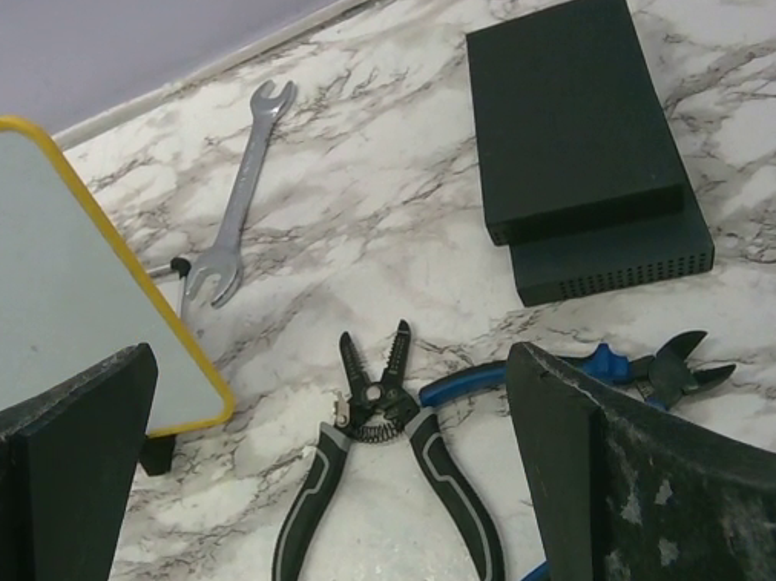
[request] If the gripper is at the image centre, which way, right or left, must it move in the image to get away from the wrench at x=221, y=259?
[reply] right
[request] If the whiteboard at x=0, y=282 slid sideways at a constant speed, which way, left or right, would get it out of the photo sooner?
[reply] left
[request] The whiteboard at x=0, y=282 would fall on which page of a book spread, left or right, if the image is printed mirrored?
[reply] right
